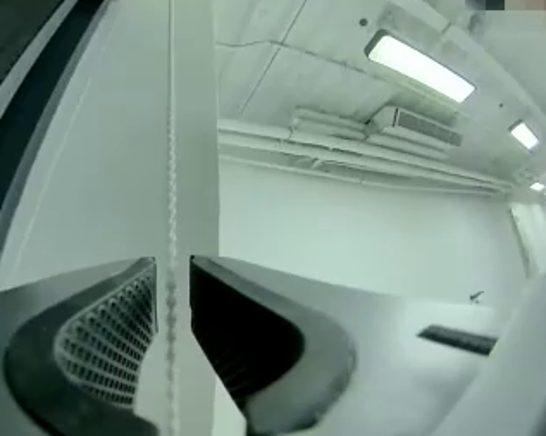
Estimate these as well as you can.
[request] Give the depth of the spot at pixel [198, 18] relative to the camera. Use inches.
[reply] roughly 16.7 in
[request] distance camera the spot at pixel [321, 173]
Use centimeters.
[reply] roughly 289.4 cm
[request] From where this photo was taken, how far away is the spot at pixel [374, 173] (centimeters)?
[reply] roughly 321.4 cm
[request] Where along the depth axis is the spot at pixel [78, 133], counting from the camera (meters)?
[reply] roughly 0.246 m
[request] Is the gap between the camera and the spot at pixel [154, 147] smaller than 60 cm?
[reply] yes
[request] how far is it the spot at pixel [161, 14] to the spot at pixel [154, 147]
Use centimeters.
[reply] roughly 33.5 cm
